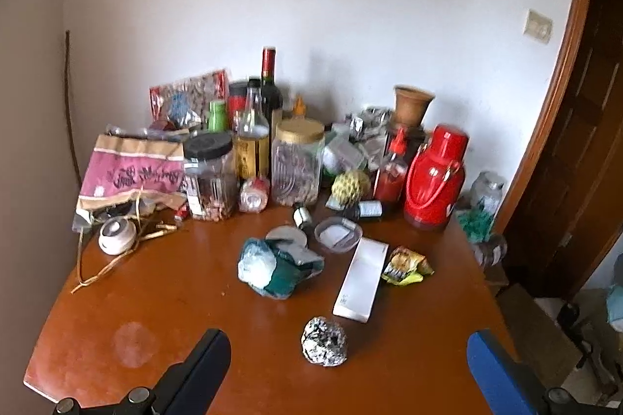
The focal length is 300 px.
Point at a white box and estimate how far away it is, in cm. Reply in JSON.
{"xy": [361, 280], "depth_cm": 44.0}
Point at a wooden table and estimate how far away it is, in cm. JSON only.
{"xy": [177, 306], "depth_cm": 37.8}
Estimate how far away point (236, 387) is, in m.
0.31
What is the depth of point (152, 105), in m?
0.62
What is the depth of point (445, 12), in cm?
53.5
